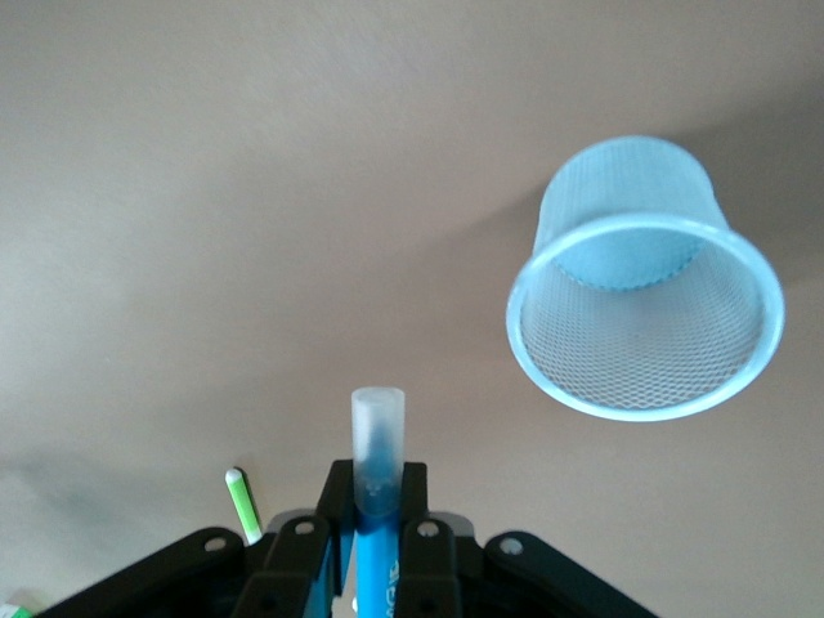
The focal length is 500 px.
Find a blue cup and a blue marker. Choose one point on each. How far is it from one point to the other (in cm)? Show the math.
Blue cup: pixel (645, 312), depth ≈ 25.0 cm
Blue marker: pixel (376, 406), depth ≈ 13.5 cm
Gap across the image ≈ 12.9 cm
Depth gap = 25.0 - 13.5 = 11.5 cm
Distance = sqrt(gap across the image^2 + depth gap^2) = sqrt(12.9^2 + 11.5^2) = 17.3 cm
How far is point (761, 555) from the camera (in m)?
0.361
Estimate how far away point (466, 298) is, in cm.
30.6
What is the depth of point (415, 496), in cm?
13.5
